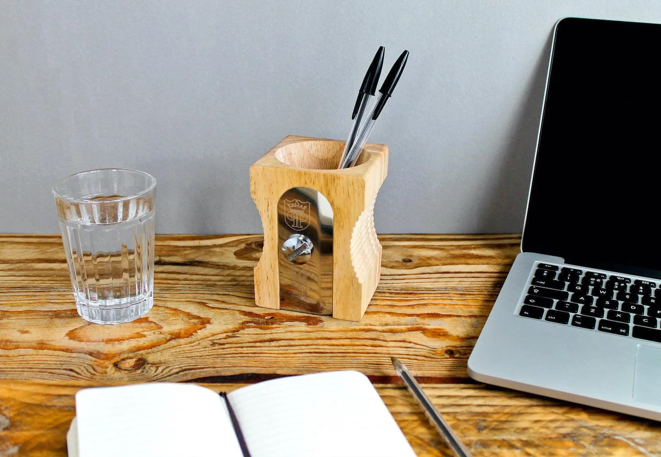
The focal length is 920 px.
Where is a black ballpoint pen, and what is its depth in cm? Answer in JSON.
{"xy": [364, 97], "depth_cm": 66.4}
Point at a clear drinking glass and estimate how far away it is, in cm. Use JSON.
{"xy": [108, 242], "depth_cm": 63.7}
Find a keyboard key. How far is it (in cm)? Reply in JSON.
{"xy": [548, 292], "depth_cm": 65.6}
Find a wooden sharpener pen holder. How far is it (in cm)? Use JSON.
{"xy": [317, 227], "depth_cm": 63.9}
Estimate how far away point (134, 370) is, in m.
0.603
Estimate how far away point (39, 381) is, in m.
0.590
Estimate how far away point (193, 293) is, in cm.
69.2
